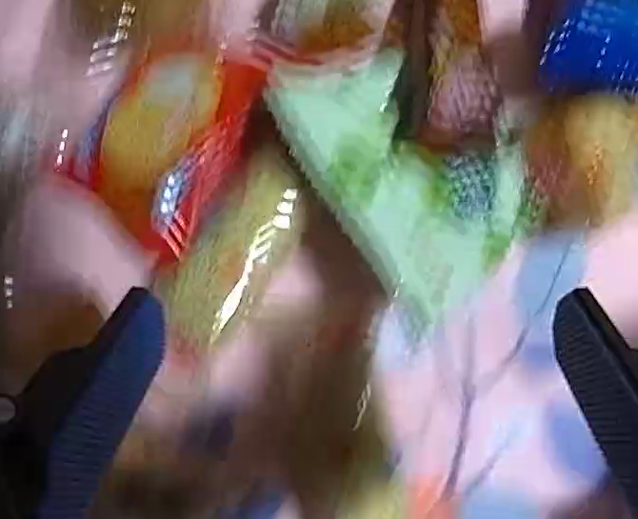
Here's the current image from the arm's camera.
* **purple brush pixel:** Can't see any purple brush.
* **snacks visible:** Yes.
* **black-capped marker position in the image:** Not in frame.
